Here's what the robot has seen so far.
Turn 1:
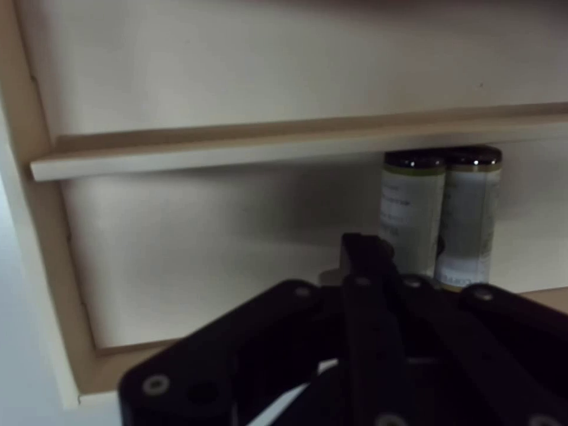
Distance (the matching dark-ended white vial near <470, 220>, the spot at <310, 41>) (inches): 4
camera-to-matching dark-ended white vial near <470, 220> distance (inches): 7
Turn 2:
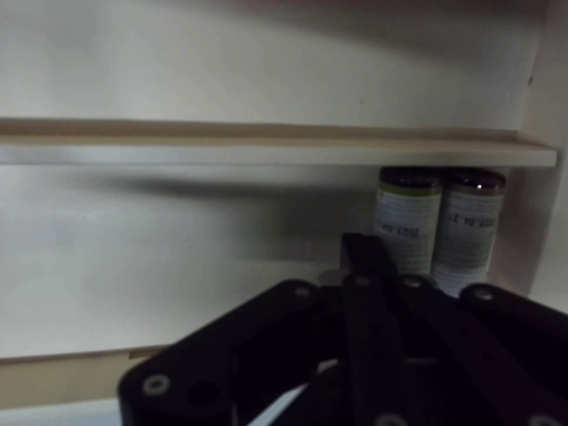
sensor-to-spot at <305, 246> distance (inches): 7
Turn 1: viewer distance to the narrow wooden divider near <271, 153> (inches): 6
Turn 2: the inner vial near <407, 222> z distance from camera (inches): 6
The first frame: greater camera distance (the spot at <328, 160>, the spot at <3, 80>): spot at <328, 160>
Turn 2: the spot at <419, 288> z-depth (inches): 5
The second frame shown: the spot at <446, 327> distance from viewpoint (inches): 4
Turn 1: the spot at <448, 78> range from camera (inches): 7
